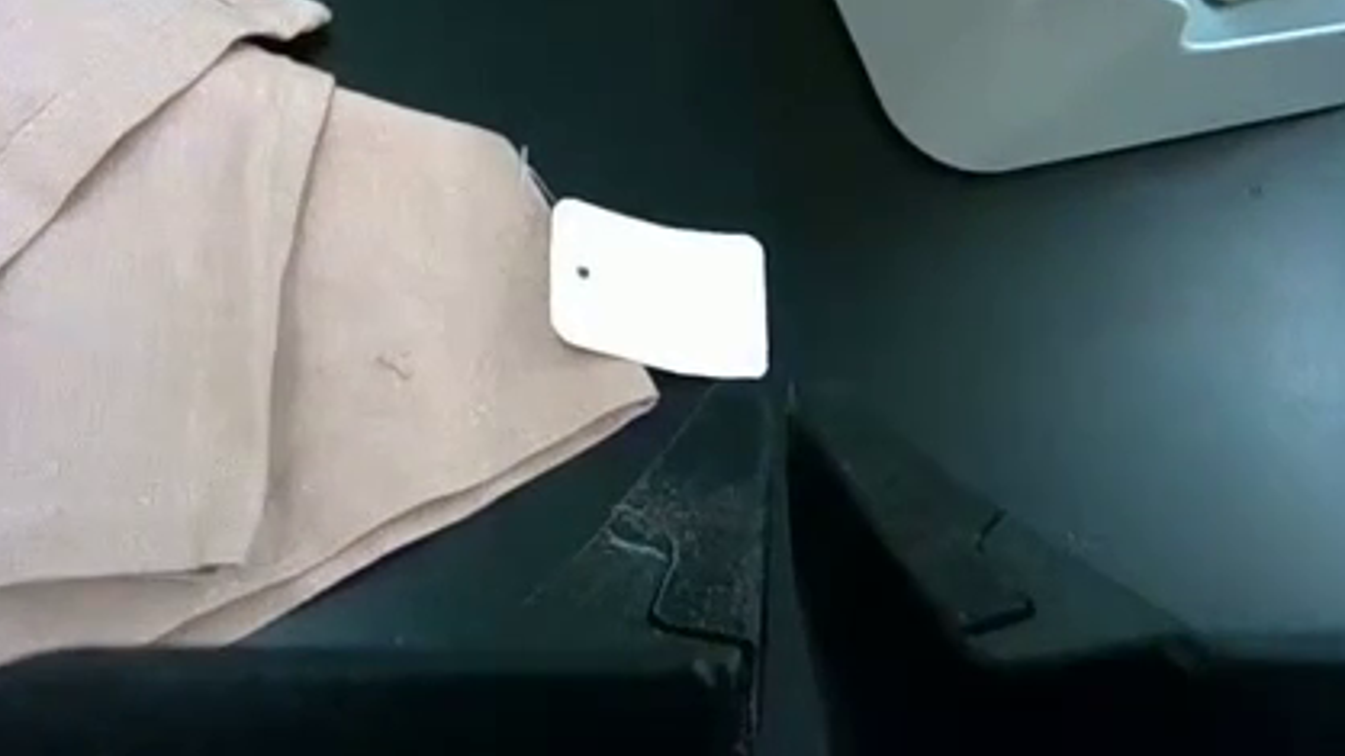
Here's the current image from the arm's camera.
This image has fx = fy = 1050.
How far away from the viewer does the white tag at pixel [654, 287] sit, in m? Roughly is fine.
0.22 m

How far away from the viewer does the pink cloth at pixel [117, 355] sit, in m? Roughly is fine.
0.18 m

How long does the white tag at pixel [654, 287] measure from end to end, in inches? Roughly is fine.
2 in

